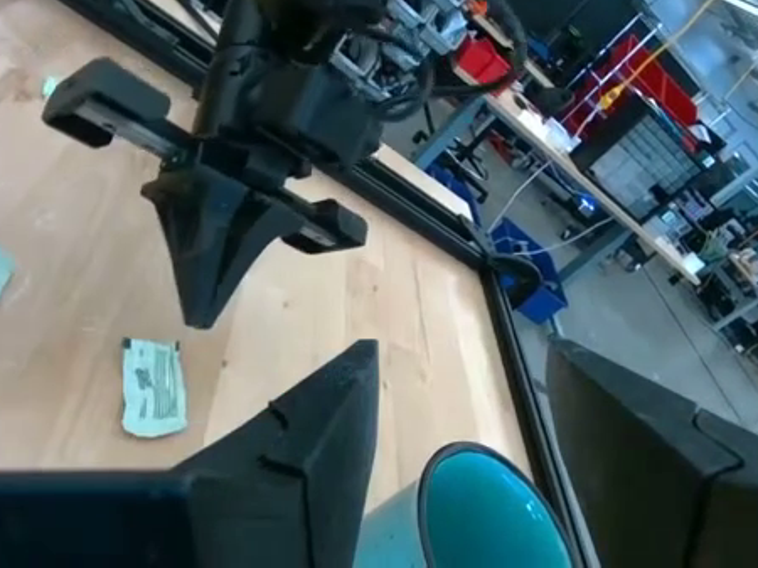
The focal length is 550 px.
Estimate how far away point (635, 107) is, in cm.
221.9
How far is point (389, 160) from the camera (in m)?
0.723
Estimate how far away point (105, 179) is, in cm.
37.5
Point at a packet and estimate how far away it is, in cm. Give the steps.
Location: (155, 381)
Endpoints: (123, 387), (184, 387)
Size in pixels = 184 - 123 = 61 px
Actual size ≈ 3.1 cm
Depth = focal length * actual size / size in pixels = 550 * 3.1 / 61 = 28.0 cm
